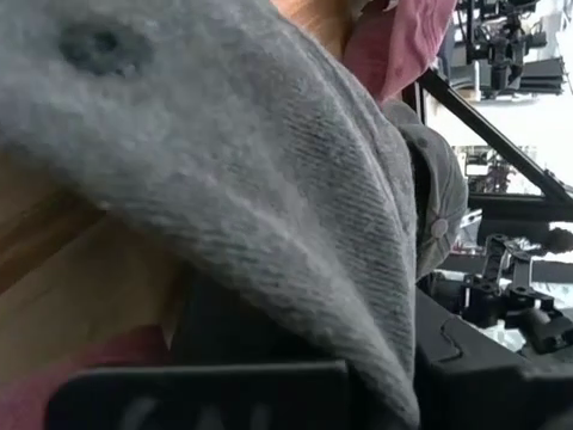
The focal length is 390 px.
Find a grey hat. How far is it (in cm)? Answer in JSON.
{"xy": [445, 203], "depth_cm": 35.3}
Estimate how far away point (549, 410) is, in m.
0.036
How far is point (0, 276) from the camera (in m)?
0.113
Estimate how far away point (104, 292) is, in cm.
14.4
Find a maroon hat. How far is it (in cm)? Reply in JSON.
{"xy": [392, 45], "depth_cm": 26.9}
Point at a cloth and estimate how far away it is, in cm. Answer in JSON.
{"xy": [13, 411], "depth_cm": 8.6}
